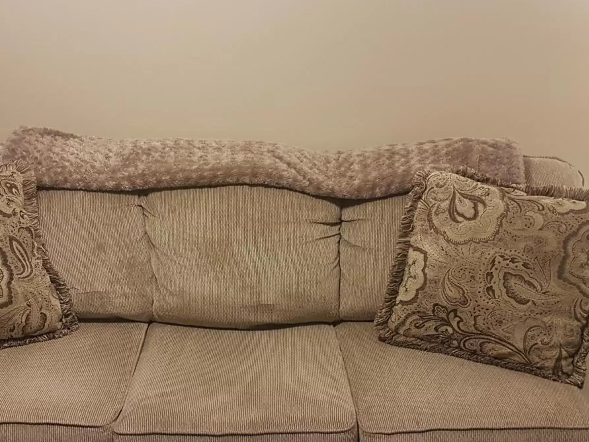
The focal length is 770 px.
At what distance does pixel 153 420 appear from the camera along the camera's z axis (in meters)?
1.69

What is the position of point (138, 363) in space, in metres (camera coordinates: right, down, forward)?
(-0.40, 0.36, 1.94)

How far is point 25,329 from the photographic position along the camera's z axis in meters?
1.97

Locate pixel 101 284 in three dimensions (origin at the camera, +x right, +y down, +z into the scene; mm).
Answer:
(-538, 175, 2118)

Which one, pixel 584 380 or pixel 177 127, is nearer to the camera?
pixel 584 380

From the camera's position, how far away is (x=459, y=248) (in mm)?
1955

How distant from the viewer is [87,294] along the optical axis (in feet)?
6.93

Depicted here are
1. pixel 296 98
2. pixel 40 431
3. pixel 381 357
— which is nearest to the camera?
pixel 40 431

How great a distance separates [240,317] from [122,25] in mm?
998

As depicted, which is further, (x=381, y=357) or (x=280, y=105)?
(x=280, y=105)

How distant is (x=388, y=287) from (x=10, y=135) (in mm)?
1166

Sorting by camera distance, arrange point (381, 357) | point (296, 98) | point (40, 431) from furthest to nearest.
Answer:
point (296, 98) > point (381, 357) > point (40, 431)

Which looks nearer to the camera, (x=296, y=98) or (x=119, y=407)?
(x=119, y=407)

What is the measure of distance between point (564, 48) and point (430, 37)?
42cm

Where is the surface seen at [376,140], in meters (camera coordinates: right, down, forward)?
(0.27, -0.26, 2.55)

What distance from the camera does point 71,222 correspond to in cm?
213

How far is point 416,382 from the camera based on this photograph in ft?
6.05

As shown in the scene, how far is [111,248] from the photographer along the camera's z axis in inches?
84.2

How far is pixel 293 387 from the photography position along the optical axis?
1808 millimetres

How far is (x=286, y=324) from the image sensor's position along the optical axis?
2.16 metres

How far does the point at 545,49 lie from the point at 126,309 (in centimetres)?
151

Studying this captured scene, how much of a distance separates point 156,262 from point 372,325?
2.07 feet

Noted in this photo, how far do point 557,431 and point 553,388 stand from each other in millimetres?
152
